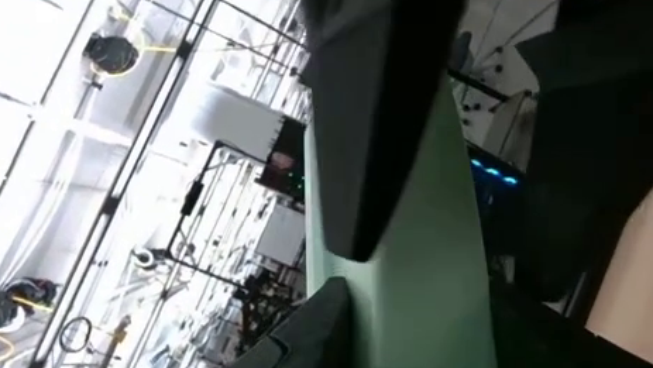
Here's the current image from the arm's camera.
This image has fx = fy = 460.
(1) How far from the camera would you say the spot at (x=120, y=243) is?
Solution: Along the camera's viewing axis, the spot at (x=120, y=243) is 341 cm out.
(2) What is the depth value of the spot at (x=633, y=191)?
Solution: Looking through the camera, the spot at (x=633, y=191) is about 9 cm away.
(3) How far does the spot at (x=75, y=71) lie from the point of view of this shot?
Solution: Seen from the camera, the spot at (x=75, y=71) lies at a depth of 324 cm.
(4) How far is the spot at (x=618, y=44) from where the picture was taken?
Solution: The camera sees the spot at (x=618, y=44) at a depth of 10 cm.
